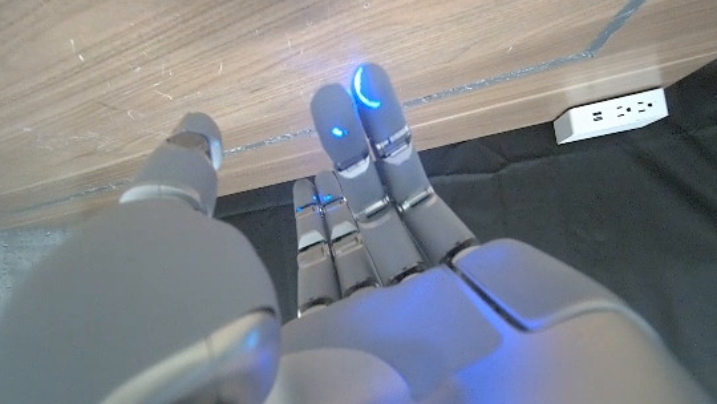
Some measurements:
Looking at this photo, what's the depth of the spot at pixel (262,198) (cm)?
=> 73.7cm
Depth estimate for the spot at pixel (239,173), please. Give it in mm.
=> 584mm
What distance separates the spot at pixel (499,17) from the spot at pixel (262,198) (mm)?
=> 610mm
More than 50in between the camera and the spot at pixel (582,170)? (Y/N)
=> N
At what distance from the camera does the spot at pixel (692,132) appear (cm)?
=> 51.6cm
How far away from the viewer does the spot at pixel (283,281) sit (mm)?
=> 705mm
